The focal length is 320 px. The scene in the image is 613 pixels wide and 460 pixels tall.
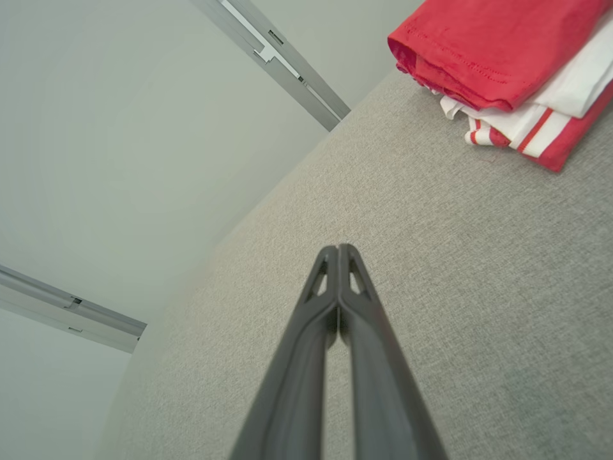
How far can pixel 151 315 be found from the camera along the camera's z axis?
1156 millimetres

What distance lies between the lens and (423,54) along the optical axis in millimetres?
227

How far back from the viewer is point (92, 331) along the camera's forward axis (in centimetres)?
102.8

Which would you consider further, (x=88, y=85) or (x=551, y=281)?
(x=88, y=85)

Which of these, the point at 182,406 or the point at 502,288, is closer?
the point at 502,288

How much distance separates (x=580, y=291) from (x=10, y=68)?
979 mm

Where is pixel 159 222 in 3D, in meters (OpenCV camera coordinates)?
(-0.415, -0.023, 0.915)

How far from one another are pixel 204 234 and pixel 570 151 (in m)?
0.903

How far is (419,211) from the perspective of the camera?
0.223m

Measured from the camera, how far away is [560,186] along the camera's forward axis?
159 mm

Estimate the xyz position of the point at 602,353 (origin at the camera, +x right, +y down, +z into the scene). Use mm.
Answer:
(123, 52, 120)

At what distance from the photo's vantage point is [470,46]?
0.204 m

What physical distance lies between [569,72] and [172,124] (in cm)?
76.5

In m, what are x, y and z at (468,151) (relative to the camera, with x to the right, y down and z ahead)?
(0.115, -0.056, 0.217)

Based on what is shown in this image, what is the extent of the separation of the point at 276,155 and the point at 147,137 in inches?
12.03

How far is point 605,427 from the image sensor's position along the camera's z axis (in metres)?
0.112

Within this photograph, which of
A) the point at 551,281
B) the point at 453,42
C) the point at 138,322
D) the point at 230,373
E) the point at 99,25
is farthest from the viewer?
the point at 138,322

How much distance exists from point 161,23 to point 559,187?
2.431 ft

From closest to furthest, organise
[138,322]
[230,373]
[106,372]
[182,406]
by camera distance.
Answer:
1. [230,373]
2. [182,406]
3. [106,372]
4. [138,322]

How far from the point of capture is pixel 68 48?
2.116ft

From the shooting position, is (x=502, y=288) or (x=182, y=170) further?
(x=182, y=170)

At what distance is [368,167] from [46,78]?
0.761 meters

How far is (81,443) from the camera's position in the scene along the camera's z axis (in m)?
0.897
